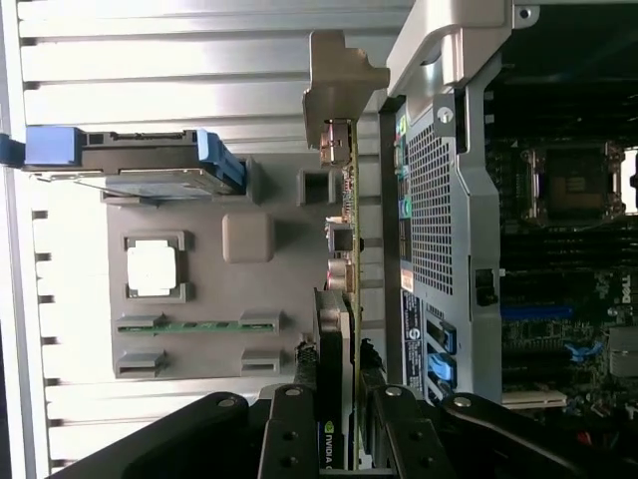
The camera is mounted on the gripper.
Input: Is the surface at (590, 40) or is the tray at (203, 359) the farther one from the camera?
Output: The tray at (203, 359).
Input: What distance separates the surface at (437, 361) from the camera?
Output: The surface at (437, 361) sits about 25.1 centimeters away.
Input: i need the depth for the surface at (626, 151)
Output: Roughly 35.4 centimeters from the viewpoint.
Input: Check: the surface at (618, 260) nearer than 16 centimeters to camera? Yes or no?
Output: No.
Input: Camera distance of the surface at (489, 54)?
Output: Maybe 20.8 centimeters.
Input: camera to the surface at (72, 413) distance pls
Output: The surface at (72, 413) sits about 37.7 centimeters away.
